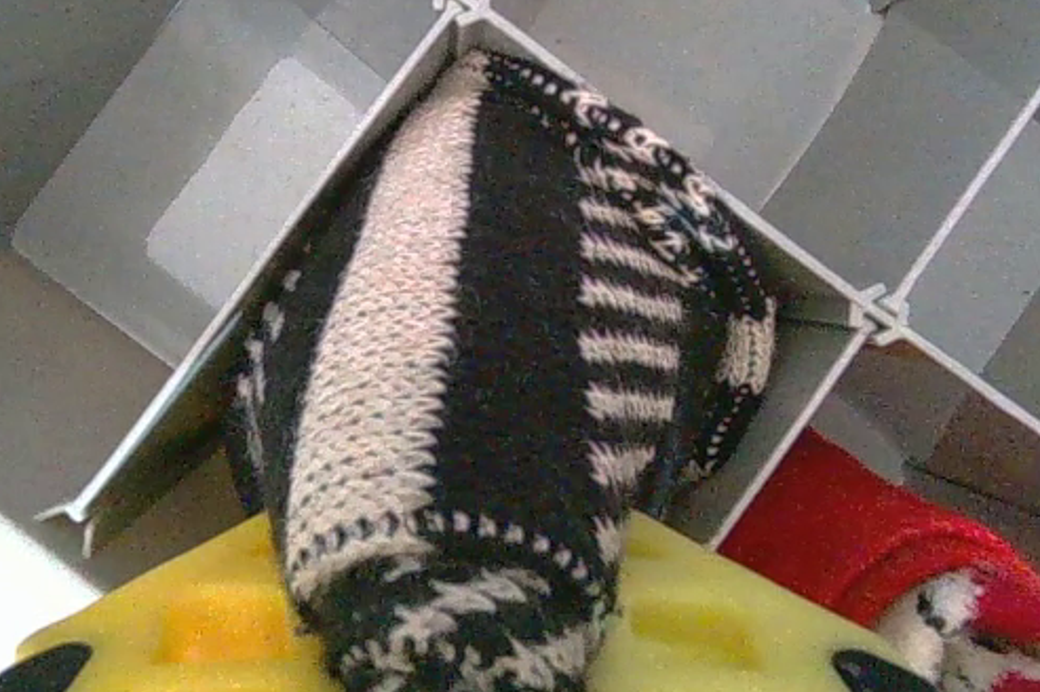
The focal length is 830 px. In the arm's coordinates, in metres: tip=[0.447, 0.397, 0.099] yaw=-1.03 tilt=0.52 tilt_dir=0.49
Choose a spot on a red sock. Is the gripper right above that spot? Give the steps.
Red sock: at (844, 534)
Where the gripper would land: (461, 553)
Offset right in the picture ≈ 0.044 m
Offset up in the picture ≈ 0.003 m
Picture right, in the arm's axes = (cos(yaw), sin(yaw)) = (cos(-1.03), sin(-1.03)) = (0.515, -0.857)
Picture up, in the arm's axes = (-sin(yaw), cos(yaw)) = (0.857, 0.515)
Move = offset right × picture right + offset up × picture up = 0.044 × (0.515, -0.857) + 0.003 × (0.857, 0.515) = (0.025, -0.036) m
New position = tip + move = (0.447, 0.397) + (0.025, -0.036) = (0.472, 0.361) m
Length of the move = √(0.025² + (-0.036)²) = 0.044 m
Lined up (within 0.02 m)? 0.044 ≥ 0.02, so no
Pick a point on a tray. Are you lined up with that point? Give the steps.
Tray: at (95, 26)
Where the gripper would land: (461, 553)
Offset right in the picture ≈ -0.065 m
Offset up in the picture ≈ 0.079 m
Picture right, in the arm's axes = (cos(yaw), sin(yaw)) = (cos(-1.03), sin(-1.03)) = (0.515, -0.857)
Picture up, in the arm's axes = (-sin(yaw), cos(yaw)) = (0.857, 0.515)
Move = offset right × picture right + offset up × picture up = -0.065 × (0.515, -0.857) + 0.079 × (0.857, 0.515) = (0.034, 0.096) m
New position = tip + move = (0.447, 0.397) + (0.034, 0.096) = (0.481, 0.493) m
Length of the move = √(0.034² + 0.096²) = 0.102 m
Lined up (within 0.02 m)? 0.102 ≥ 0.02, so no
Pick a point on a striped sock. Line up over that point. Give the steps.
Striped sock: at (496, 385)
Where the gripper would land: (461, 553)
Offset right in the picture ≈ 0.002 m
Offset up in the picture ≈ 0.022 m
Picture right, in the arm's axes = (cos(yaw), sin(yaw)) = (cos(-1.03), sin(-1.03)) = (0.515, -0.857)
Picture up, in the arm's axes = (-sin(yaw), cos(yaw)) = (0.857, 0.515)
Move = offset right × picture right + offset up × picture up = 0.002 × (0.515, -0.857) + 0.022 × (0.857, 0.515) = (0.020, 0.010) m
New position = tip + move = (0.447, 0.397) + (0.020, 0.010) = (0.467, 0.407) m
Length of the move = √(0.020² + 0.010²) = 0.022 m
Lined up before moving (within 0.02 m)? 0.022 ≥ 0.02, so no
